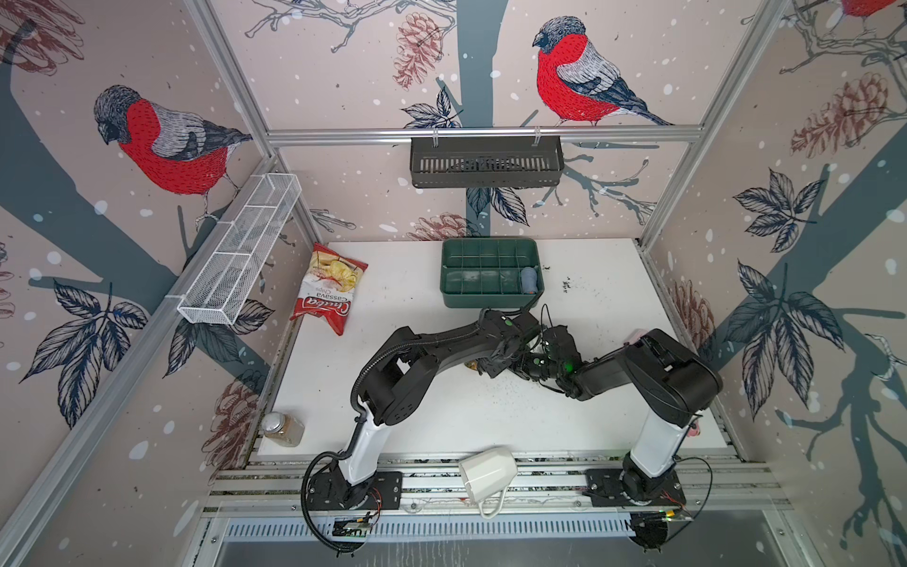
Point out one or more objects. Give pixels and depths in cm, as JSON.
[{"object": "glass jar with lid", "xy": [286, 431], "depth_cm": 76.2}, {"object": "red chips bag", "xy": [331, 278], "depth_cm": 105.2}, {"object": "black hanging basket", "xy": [435, 164], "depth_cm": 94.7}, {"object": "white wire mesh basket", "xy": [215, 293], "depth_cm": 70.6}, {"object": "grey rolled item in tray", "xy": [528, 277], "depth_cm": 104.0}]
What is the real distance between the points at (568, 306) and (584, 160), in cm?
44.7
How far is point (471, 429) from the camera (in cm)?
83.2
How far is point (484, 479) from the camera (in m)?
0.696
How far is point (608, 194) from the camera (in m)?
1.129
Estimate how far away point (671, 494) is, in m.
0.732
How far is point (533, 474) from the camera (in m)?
0.773
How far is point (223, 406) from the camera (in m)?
0.798
